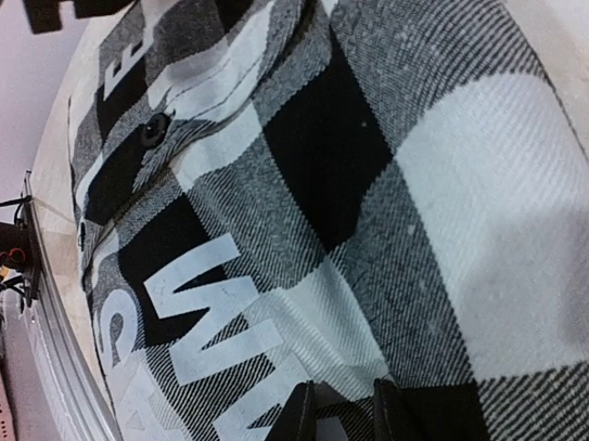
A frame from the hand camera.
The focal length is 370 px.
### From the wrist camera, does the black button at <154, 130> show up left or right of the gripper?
Left

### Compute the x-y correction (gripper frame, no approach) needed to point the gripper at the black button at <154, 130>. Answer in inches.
Left: 2.8 in / up: 2.4 in

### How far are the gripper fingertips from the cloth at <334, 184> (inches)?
2.3 in

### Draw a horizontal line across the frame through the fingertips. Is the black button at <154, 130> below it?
No

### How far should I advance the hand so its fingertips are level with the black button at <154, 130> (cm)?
6.6 cm

